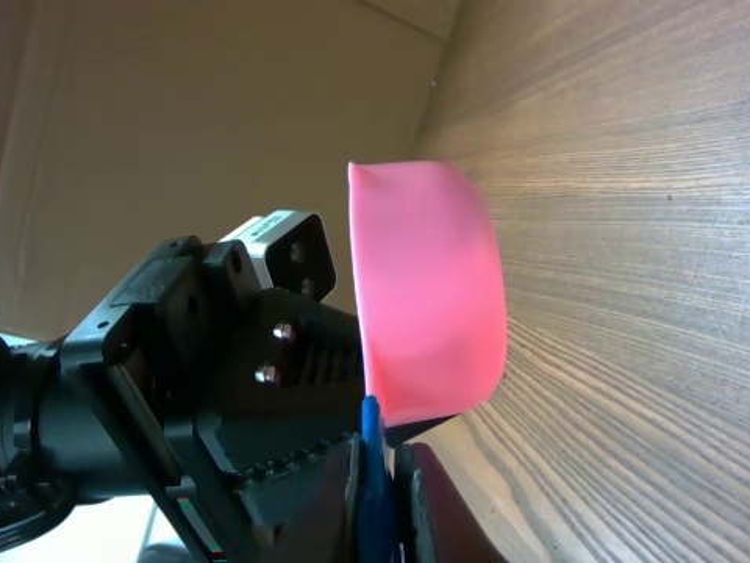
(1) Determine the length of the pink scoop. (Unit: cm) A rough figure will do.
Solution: 6 cm
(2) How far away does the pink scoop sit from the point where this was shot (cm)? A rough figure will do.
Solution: 11 cm
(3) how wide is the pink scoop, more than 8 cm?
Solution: Nope
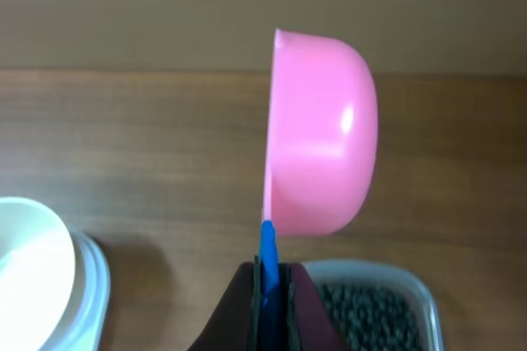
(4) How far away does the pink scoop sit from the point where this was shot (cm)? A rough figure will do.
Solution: 11 cm
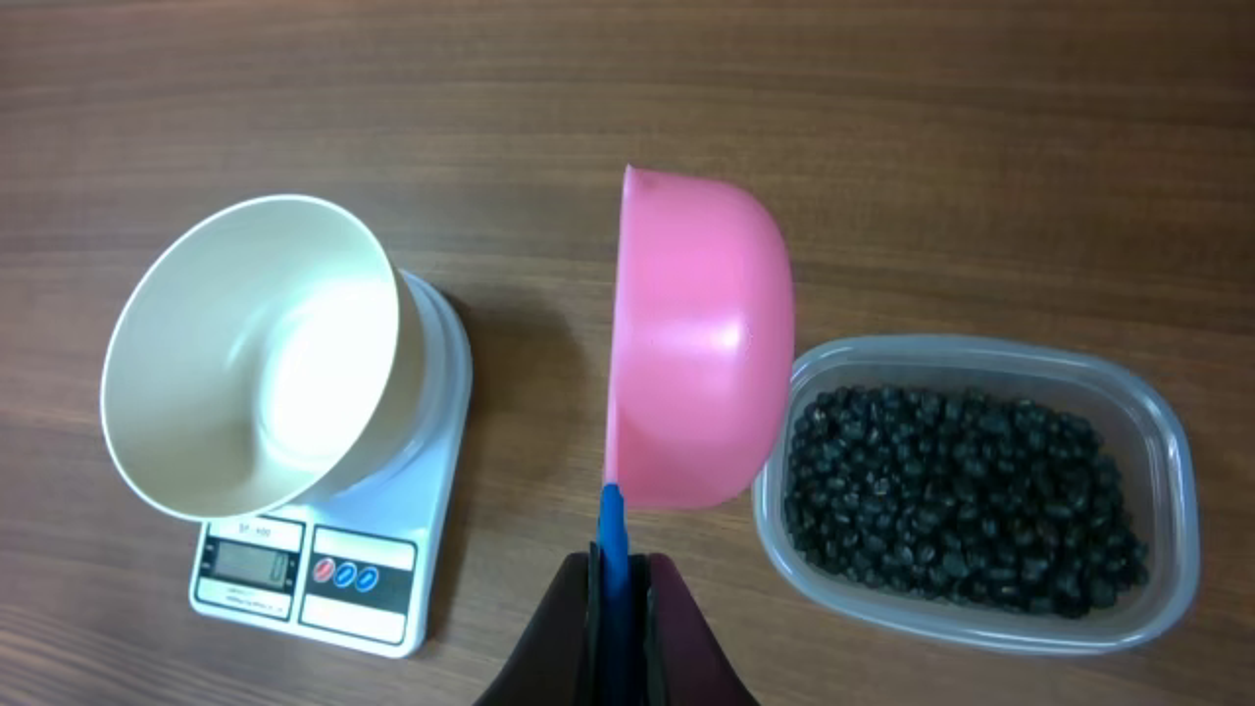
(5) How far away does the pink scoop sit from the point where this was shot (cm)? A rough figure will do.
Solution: 11 cm
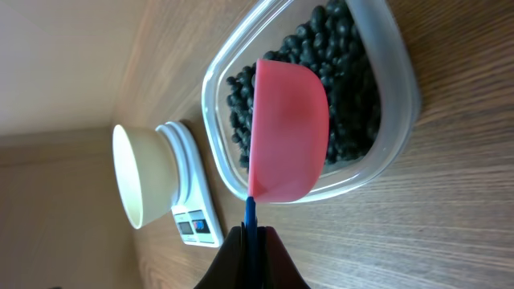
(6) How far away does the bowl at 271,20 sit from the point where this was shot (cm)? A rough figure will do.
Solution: 16 cm
